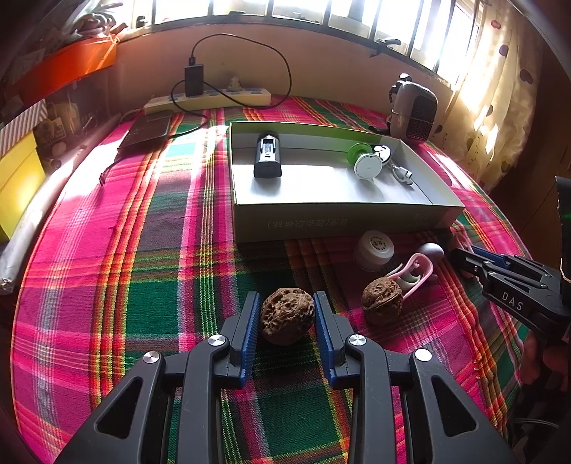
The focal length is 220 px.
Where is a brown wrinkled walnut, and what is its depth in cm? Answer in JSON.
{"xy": [287, 315], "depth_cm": 10.1}
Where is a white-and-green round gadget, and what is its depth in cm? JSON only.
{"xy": [366, 160], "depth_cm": 21.5}
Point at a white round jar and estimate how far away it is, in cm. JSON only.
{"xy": [375, 249], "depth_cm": 14.4}
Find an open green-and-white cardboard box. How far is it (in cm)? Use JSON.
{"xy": [339, 217], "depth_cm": 15.3}
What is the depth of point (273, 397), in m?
0.095
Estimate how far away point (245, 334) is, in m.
0.083
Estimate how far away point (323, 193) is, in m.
0.206
